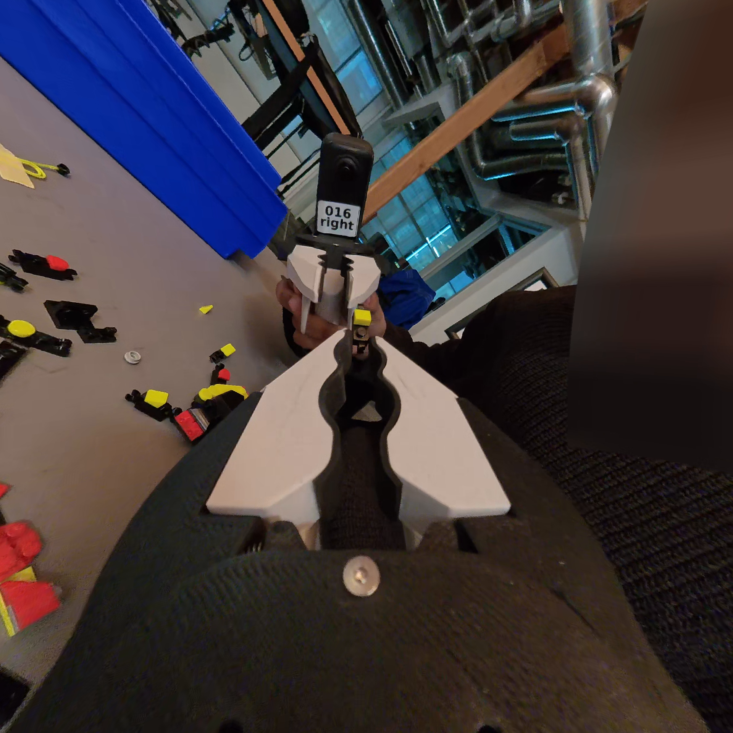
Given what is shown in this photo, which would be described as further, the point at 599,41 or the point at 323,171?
the point at 599,41

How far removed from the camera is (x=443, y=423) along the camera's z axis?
85 millimetres

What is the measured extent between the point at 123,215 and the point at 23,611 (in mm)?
283

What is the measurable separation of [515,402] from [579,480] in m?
0.075

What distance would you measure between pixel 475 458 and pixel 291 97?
172.4 centimetres

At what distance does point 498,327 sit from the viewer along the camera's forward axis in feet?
1.127

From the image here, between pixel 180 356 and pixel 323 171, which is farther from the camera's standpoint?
pixel 323 171

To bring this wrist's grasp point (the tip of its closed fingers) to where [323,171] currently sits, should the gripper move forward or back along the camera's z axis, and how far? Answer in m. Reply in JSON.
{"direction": "forward", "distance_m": 0.112}

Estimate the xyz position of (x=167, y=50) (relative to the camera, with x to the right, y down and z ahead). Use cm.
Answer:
(-25.2, -40.0, 38.9)

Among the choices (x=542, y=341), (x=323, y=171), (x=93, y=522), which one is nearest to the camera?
(x=93, y=522)

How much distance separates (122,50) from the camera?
0.253 m

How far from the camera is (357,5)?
4.092 meters

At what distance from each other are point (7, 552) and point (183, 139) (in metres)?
0.349

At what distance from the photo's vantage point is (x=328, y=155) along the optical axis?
0.256m

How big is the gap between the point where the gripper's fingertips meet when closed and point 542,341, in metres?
0.211

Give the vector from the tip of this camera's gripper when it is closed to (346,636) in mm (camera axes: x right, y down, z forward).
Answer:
(-3, 53, -109)

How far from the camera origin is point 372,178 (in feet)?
16.201

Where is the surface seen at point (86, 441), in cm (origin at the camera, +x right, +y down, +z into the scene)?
(-12.5, 3.4, 13.8)

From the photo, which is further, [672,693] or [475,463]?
[475,463]

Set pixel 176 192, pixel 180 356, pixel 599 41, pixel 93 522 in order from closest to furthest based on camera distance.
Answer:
1. pixel 93 522
2. pixel 180 356
3. pixel 176 192
4. pixel 599 41

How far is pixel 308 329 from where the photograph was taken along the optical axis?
0.282 metres

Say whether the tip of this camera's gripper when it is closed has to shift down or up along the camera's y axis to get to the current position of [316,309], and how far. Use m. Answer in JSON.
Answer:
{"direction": "up", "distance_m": 0.037}

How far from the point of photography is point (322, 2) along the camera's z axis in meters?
4.472

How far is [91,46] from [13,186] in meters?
0.164

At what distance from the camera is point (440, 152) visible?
2.489 metres

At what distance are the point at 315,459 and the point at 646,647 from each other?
6.4cm

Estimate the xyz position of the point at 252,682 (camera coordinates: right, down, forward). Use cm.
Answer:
(-1.5, 4.1, 4.0)
